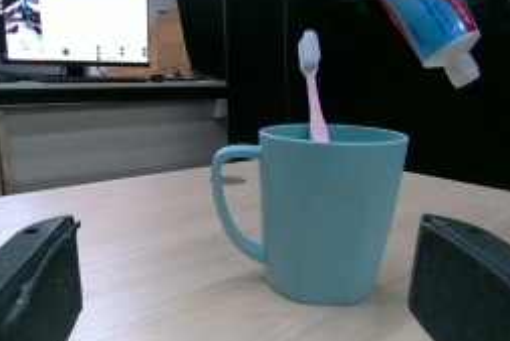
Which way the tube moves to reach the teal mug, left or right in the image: left.
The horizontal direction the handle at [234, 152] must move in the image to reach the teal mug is right.
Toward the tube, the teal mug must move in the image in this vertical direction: up.
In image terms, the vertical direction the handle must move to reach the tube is up.
